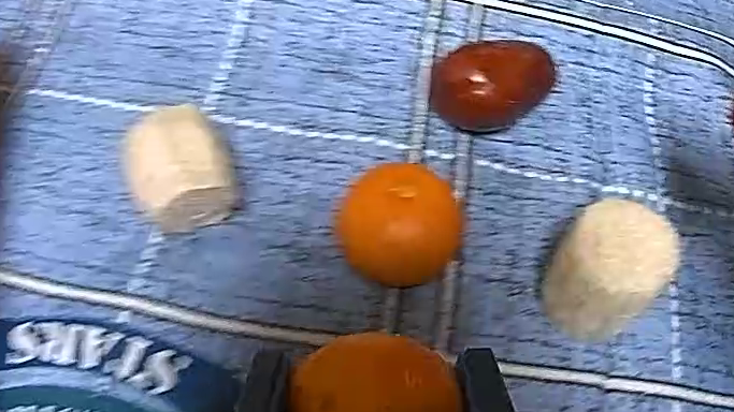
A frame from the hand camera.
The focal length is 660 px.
To reach the horizontal middle of the picture, the smooth red date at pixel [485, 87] must slide left.
Against the orange at pixel [377, 407], in depth from the camera, the smooth red date is farther.
Looking at the image, the orange at pixel [377, 407] is positioned relative to the smooth red date in this vertical direction: down.
